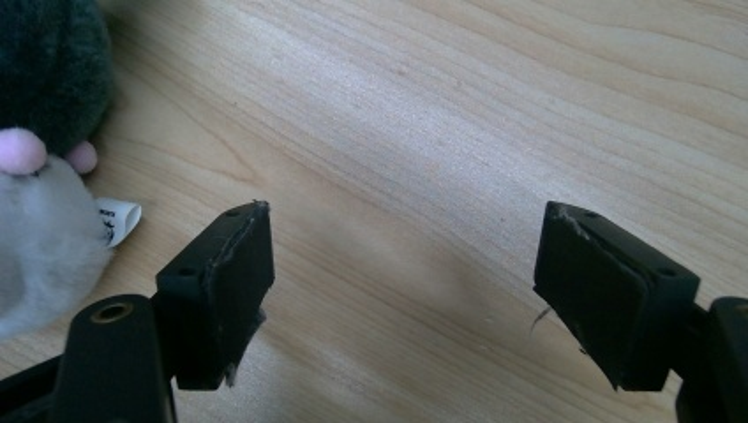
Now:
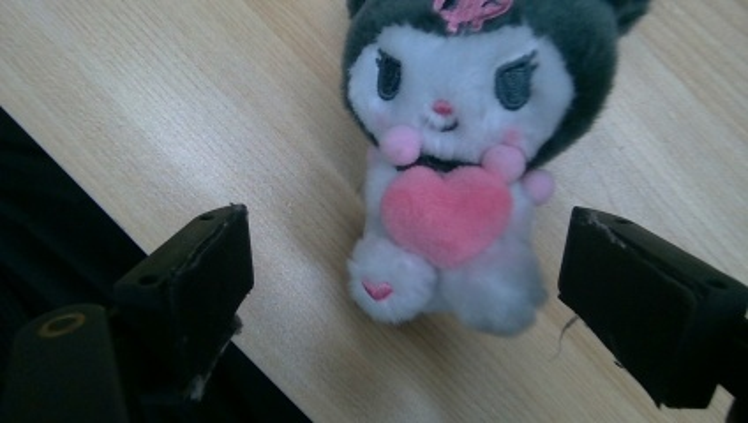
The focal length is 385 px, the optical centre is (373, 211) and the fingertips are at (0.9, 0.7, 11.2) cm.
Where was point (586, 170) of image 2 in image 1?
[202, 135]
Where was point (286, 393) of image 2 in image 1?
out of view
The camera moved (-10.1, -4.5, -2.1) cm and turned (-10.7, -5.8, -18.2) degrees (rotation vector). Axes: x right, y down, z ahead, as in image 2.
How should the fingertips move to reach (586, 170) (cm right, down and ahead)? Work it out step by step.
Match in image 1: (202, 135)
Lens distortion: small
Without the rotation = (202, 135) rotated by (10.7, 5.8, 18.2) degrees = (281, 15)
Parallax in x = 281 - 586 = -305 px
Pixels from centre = 281 - 373 = -92 px
Depth = (focal length * move right - pixels from centre * move ahead) / parallax = (385 * (-10.1) - (-92) * (-2.1)) / (-305) = (-3888.5 - 193.2) / (-305) = -4081.7 / (-305) = 13.4 cm
Right of the camera = (x - centre x) * depth / focal length = (586 - 373) * 13.4 / 385 = 7.4 cm
Down from the camera = (y - centre y) * depth / focal length = (170 - 211) * 13.4 / 385 = -1.4 cm
Offset = (right, down, depth) - fingertips = (7.4, -1.4, 13.4) - (0.9, 0.7, 11.2) = (6.5, -2.1, 2.2) cm
Between the fingers? no
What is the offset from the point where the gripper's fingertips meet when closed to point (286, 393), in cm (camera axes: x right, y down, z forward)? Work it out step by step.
Match in image 1: out of view, so can't triangulate
Depth by eye ~ 14.9 cm
Right of the camera = (x - centre x) * depth / focal length = (286 - 373) * 14.9 / 385 = -3.4 cm
Down from the camera = (y - centre y) * depth / focal length = (393 - 211) * 14.9 / 385 = 7.0 cm
Offset = (right, down, depth) - fingertips = (-3.4, 7.0, 14.9) - (0.9, 0.7, 11.2) = (-4.3, 6.3, 3.7) cm
Between the fingers? no
